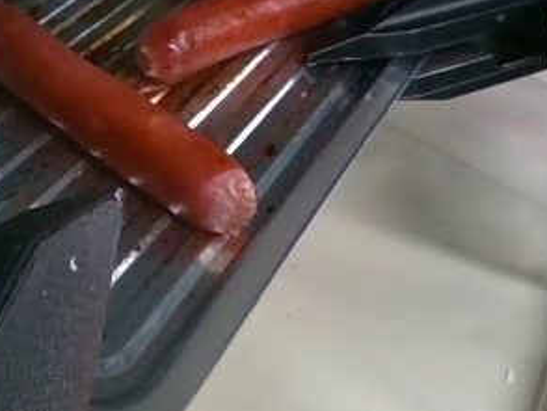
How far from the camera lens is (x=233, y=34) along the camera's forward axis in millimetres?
199

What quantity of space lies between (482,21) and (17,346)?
16.7cm

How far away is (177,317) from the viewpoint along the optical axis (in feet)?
0.51

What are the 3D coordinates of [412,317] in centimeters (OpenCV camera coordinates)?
(4.8, 3.8, 25.4)

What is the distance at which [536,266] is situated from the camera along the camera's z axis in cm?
27.7

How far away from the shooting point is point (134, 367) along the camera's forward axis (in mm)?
146

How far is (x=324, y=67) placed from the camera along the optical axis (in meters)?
0.21

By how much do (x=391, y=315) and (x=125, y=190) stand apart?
116 millimetres

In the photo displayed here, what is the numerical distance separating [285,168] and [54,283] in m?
0.11

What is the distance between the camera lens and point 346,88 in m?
0.20

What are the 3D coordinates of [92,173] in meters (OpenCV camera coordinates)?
(-0.044, -0.008, 0.180)

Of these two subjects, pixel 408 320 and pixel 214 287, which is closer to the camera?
pixel 214 287

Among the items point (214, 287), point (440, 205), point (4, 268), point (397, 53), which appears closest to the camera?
point (4, 268)

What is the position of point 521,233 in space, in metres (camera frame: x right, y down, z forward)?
(0.097, 0.011, 0.285)

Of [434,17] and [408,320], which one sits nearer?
[434,17]

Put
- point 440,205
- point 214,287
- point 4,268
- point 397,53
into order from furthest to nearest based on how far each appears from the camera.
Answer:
point 440,205
point 397,53
point 214,287
point 4,268

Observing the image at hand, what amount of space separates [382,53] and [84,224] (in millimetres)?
135

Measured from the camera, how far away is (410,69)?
0.21m

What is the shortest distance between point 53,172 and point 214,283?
5.2 cm

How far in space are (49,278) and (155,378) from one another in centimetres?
7.0

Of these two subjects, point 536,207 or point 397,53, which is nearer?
point 397,53

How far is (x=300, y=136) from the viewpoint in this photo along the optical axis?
0.633ft

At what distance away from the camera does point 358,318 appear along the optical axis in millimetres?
250
